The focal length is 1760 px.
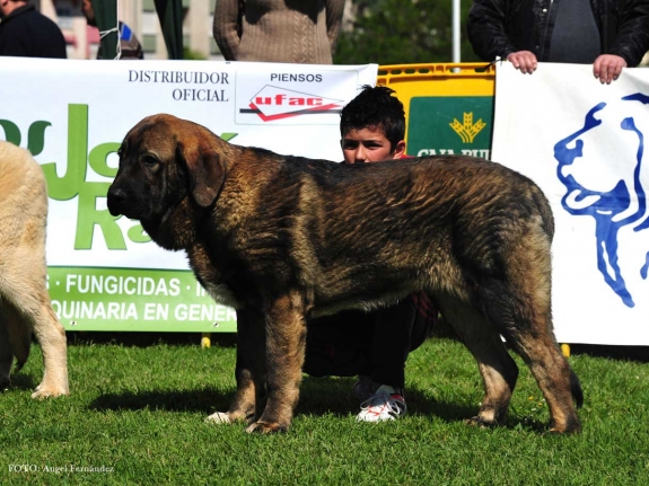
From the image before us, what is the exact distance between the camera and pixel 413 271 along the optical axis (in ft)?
27.8

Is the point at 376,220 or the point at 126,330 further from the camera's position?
the point at 126,330

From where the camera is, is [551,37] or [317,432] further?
[551,37]

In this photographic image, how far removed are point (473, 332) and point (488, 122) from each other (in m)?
4.27

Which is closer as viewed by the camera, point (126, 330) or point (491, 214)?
point (491, 214)

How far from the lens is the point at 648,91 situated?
41.5 feet

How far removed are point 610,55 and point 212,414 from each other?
4.88 metres

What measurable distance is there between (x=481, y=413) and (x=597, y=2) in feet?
15.5

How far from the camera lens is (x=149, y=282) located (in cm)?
1309

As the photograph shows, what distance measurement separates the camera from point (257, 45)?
44.6 ft

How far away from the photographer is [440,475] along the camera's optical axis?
7.29 meters

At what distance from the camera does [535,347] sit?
327 inches

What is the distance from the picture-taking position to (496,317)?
827cm

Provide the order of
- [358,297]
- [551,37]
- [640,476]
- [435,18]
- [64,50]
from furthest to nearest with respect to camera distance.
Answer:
[435,18] → [64,50] → [551,37] → [358,297] → [640,476]

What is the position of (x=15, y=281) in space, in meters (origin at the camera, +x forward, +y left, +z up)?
(9.86, 1.73, -0.21)

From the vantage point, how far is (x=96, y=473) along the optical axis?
7206mm

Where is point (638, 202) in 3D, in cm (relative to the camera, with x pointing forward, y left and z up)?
(1271, -227, 29)

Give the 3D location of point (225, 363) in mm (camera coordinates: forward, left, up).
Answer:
(12108, 683, -830)

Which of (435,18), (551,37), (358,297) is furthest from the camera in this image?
(435,18)

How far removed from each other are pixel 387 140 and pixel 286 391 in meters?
2.09

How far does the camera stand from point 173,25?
15.7m

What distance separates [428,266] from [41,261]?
2684 millimetres

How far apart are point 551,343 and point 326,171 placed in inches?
53.5
